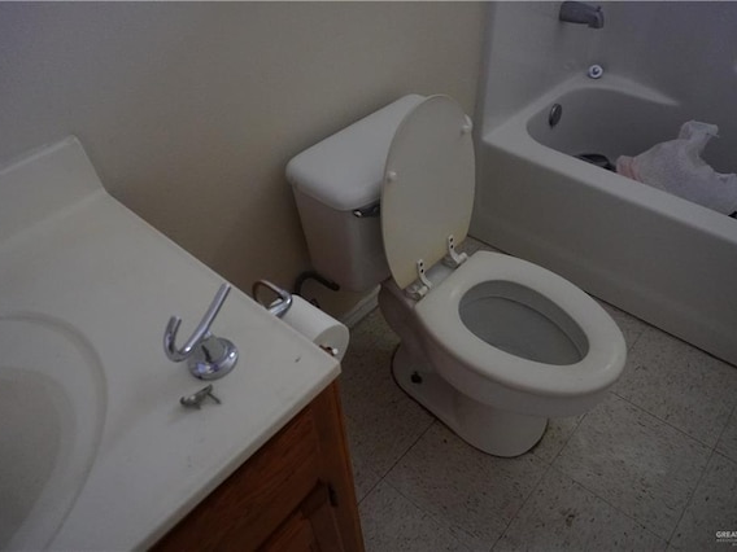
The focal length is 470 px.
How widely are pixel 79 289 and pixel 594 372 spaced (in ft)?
3.01

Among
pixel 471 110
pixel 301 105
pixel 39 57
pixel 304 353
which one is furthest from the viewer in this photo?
pixel 471 110

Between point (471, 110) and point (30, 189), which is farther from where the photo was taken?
point (471, 110)

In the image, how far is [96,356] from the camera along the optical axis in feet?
1.81

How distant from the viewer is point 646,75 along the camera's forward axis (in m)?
1.82

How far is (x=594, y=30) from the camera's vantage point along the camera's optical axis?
1807mm

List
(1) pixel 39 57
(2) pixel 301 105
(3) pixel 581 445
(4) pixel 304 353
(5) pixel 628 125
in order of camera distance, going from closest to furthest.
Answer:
(4) pixel 304 353, (1) pixel 39 57, (2) pixel 301 105, (3) pixel 581 445, (5) pixel 628 125

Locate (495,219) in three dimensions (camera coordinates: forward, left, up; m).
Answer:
(1.76, -0.47, 0.21)

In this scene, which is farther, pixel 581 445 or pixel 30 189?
pixel 581 445

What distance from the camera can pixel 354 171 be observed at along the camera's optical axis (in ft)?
3.20

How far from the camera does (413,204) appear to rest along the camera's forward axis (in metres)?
1.01

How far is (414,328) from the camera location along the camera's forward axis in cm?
116

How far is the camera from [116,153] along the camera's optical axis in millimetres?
781

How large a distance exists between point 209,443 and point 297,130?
0.76 m

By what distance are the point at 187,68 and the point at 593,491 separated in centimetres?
131

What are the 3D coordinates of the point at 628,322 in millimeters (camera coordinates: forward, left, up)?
(1564, -867, -153)

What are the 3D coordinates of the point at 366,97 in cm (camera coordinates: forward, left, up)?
(116, 0, 44)

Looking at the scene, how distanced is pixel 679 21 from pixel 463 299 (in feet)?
4.59

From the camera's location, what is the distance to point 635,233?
1401mm

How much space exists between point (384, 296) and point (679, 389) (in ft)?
3.05

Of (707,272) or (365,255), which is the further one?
(707,272)

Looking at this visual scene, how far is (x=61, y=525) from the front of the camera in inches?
16.5

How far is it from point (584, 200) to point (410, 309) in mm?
737
